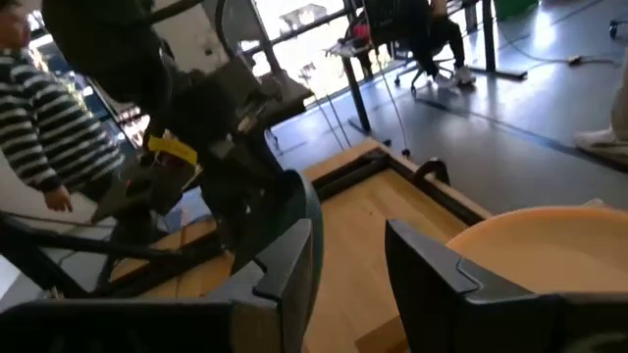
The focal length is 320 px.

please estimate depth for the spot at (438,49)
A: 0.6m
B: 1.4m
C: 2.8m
C
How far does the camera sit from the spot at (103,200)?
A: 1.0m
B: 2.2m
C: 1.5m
A
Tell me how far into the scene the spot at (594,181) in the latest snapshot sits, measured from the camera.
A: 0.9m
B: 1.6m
B
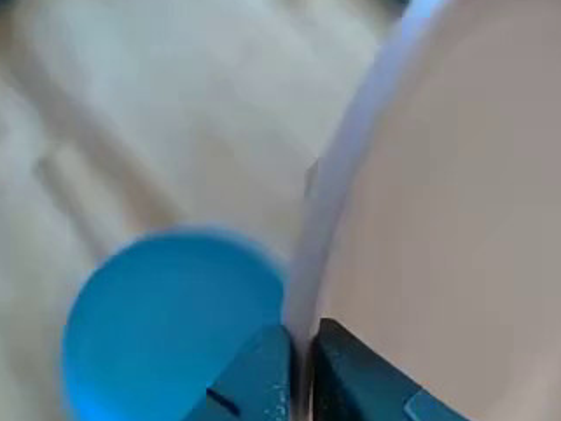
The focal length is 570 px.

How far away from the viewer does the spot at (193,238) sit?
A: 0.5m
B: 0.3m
A
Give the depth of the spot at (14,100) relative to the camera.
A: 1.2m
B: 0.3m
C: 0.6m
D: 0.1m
C
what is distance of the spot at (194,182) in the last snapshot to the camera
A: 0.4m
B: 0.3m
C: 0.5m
C
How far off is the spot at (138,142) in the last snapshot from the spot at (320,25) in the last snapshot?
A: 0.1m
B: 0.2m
B
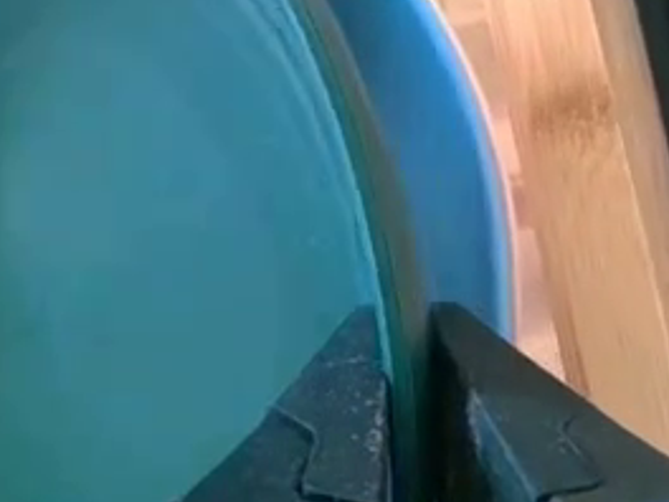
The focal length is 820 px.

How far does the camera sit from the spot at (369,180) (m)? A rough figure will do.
0.1m.
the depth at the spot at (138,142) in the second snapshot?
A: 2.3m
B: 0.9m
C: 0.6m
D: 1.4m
C
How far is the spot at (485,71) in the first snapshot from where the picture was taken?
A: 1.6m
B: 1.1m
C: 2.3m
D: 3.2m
D
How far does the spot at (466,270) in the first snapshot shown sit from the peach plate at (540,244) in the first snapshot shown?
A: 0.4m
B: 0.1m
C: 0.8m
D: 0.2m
D
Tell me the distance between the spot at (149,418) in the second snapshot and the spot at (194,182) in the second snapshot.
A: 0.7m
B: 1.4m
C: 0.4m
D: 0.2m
D
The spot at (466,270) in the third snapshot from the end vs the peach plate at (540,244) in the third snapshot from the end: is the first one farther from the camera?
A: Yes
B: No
B
